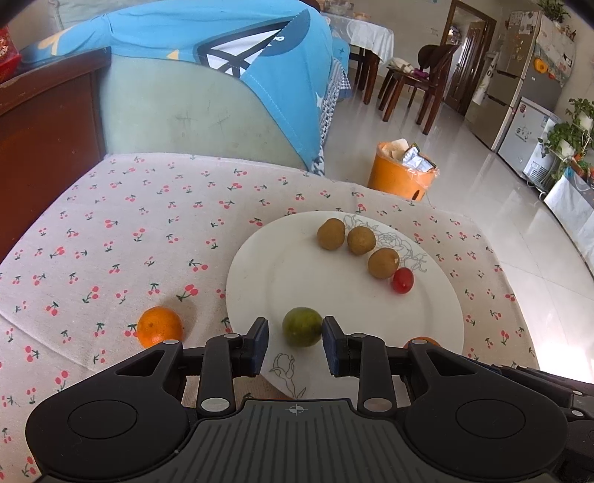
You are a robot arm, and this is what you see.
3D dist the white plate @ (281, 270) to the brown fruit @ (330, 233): 5.7 centimetres
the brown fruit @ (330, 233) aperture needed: 2.6 centimetres
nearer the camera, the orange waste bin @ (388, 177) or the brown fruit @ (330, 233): the brown fruit
